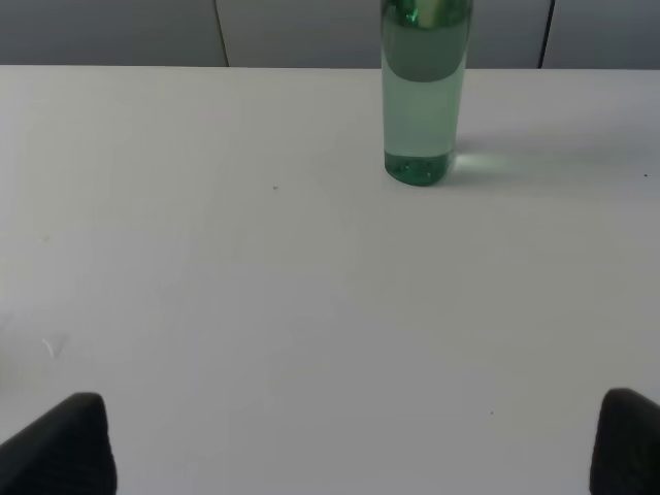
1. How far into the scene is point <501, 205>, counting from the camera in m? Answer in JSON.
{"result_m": 0.524}
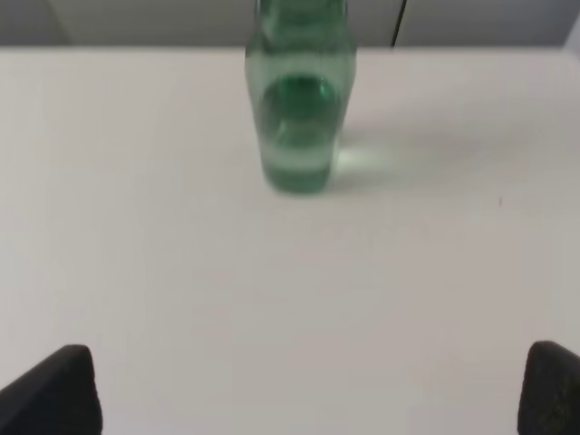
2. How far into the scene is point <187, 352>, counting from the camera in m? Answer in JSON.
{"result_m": 0.423}
